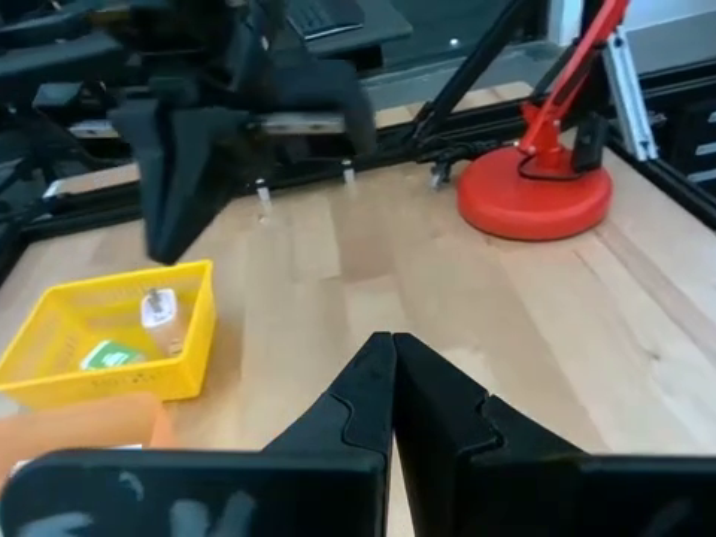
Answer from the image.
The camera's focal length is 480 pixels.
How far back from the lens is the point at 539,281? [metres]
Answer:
roughly 0.409 m
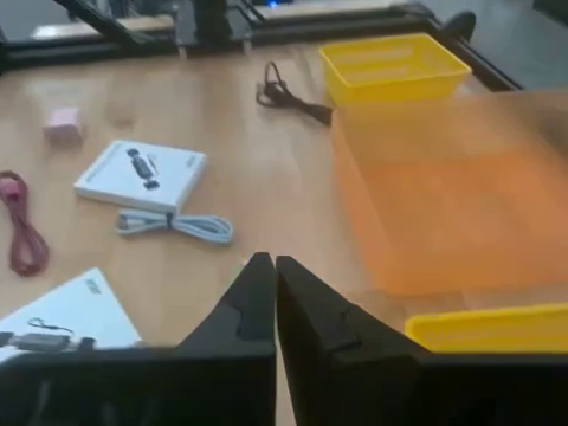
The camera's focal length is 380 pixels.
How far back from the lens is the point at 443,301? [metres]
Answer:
roughly 0.310 m
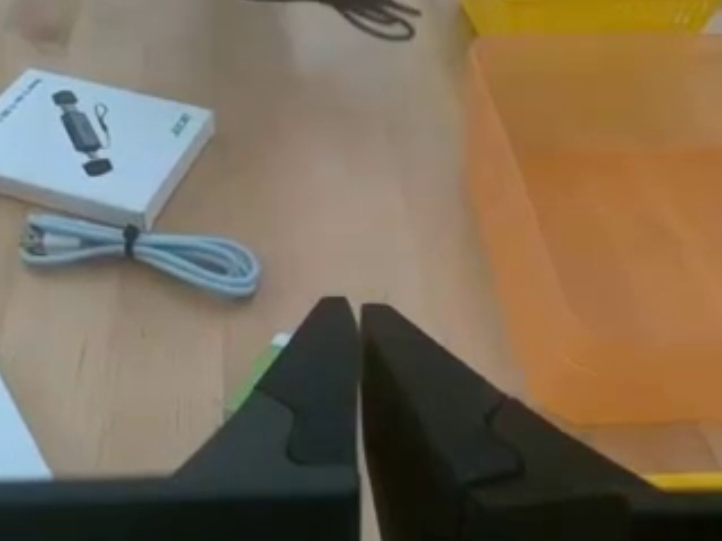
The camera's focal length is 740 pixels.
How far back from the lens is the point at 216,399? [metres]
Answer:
roughly 0.293 m
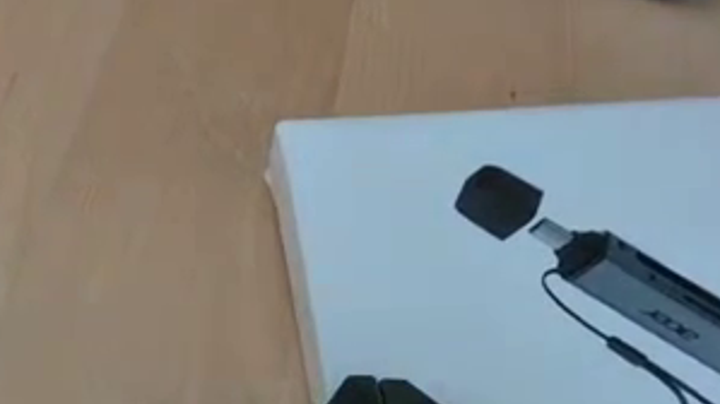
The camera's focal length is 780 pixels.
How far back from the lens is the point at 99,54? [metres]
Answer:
roughly 0.149 m
